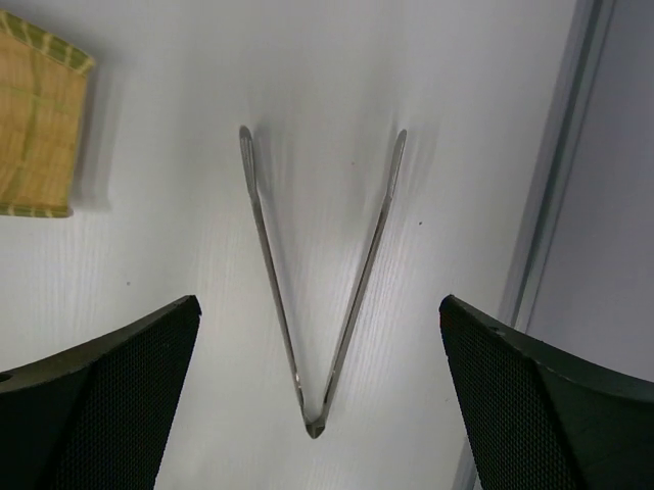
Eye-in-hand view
In camera coordinates, point x=186, y=458 has a depth of 385 mm.
Point x=590, y=412 sits 65 mm from the camera.
From the lens, point x=471, y=293 is about 352 mm away.
Comparing point x=291, y=193 with point x=554, y=422, the object at greater depth is point x=291, y=193.
From the viewpoint of this photo, point x=467, y=264 is 348 mm away.
Seen from the camera, point x=268, y=360 lies at a depth of 366 mm.
A straight line from point x=291, y=193 to point x=186, y=458 would be 276 mm long.
